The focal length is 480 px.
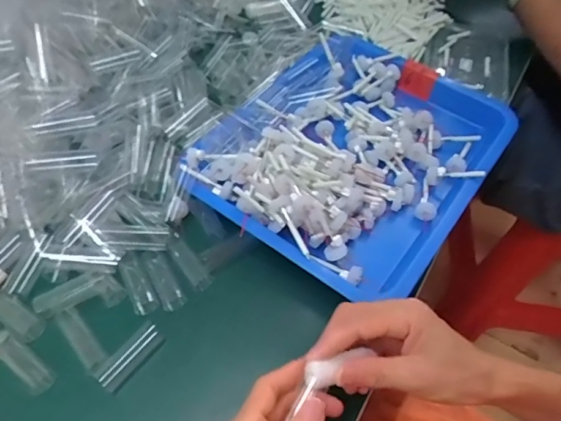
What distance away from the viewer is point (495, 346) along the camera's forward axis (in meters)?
1.21

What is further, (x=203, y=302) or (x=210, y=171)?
(x=210, y=171)

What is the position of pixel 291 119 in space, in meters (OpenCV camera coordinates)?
(0.013, -0.103, 0.535)

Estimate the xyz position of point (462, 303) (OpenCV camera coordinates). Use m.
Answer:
(0.424, 0.216, 1.107)

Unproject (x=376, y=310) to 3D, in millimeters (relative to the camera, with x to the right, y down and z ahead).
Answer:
(71, 74, 350)

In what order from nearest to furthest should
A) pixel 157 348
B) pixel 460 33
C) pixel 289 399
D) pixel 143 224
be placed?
pixel 289 399 < pixel 157 348 < pixel 143 224 < pixel 460 33

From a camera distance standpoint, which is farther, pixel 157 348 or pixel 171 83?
pixel 171 83

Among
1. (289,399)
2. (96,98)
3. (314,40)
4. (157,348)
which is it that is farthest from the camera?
(314,40)

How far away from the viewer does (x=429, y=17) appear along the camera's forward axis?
0.76 metres

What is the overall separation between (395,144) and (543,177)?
427 mm

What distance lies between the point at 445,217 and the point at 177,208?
0.898 feet

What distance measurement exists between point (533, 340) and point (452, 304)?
27.6 centimetres

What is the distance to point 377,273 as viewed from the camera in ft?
1.46

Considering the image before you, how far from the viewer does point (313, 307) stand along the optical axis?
0.41 metres

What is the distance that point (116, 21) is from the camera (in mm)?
596

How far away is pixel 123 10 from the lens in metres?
0.59

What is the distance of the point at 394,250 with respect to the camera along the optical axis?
18.73 inches

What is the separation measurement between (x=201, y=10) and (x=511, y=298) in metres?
0.90

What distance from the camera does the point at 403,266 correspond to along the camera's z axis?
0.45 metres

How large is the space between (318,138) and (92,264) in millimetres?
275

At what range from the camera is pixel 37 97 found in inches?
19.24

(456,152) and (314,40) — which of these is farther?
(314,40)

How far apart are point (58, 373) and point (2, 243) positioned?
0.13 meters
